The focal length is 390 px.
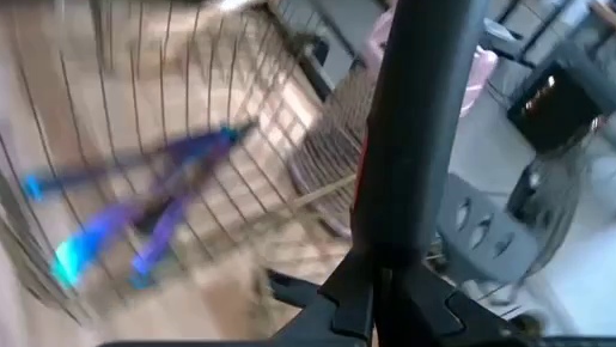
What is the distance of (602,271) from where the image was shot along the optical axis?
6.458ft

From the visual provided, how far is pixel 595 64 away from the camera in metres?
2.467

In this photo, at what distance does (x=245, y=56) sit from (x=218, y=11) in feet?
0.249

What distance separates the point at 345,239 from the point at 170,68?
335mm

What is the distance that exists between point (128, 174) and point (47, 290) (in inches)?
5.35

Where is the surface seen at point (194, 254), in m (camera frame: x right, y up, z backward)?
(-0.112, -0.081, -0.393)

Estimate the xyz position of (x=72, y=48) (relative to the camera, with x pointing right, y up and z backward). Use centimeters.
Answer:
(-29.4, 15.6, -51.5)

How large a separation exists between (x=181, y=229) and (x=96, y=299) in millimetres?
97

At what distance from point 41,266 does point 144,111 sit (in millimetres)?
214

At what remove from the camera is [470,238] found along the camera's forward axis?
0.345 m

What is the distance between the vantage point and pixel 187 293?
0.365 meters

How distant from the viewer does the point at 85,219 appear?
379 millimetres

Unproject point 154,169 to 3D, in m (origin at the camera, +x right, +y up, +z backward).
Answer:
(-0.167, 0.004, -0.439)

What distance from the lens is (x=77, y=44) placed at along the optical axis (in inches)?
20.49

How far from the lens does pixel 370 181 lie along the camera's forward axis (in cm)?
8.7

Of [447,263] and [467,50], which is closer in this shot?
[467,50]

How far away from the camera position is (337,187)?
1.427 ft

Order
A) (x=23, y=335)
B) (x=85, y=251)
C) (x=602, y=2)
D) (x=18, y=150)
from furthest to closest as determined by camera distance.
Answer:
(x=602, y=2) > (x=18, y=150) > (x=85, y=251) > (x=23, y=335)

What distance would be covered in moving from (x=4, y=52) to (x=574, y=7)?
341.2 cm

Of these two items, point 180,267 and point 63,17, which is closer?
point 180,267

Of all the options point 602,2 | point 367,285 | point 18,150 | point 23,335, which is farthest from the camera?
point 602,2

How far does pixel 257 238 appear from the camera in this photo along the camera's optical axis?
1.402 ft

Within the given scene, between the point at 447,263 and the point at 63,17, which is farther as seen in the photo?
the point at 63,17
